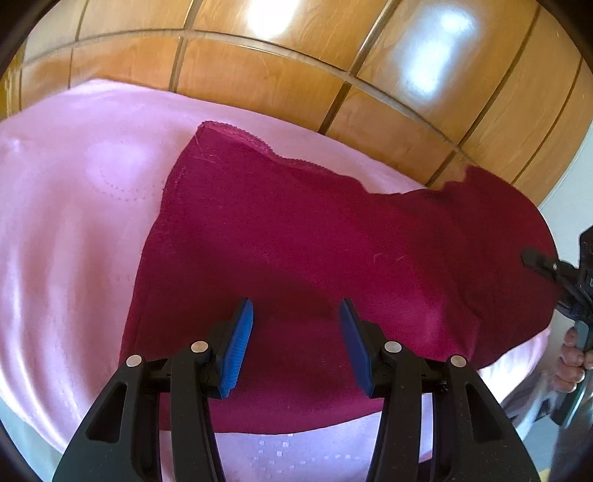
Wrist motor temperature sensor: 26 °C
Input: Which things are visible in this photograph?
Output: The view contains a dark red cloth, a shiny pink covering, glossy wooden panels, black grippers and part of a person's hand.
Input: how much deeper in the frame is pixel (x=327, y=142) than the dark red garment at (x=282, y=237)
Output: Around 32.1 centimeters, I think.
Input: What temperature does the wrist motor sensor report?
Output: The wrist motor sensor reports a temperature of 26 °C.
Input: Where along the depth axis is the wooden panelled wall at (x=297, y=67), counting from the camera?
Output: Around 41.2 centimeters.
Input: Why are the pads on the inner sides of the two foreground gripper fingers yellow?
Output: The pads on those gripper fingers are not yellow; they are blue.
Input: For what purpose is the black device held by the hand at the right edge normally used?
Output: Gripping and handling objects.
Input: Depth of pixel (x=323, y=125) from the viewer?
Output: The camera is 52.9 centimeters from pixel (x=323, y=125).
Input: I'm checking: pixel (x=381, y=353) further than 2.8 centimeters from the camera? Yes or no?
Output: yes
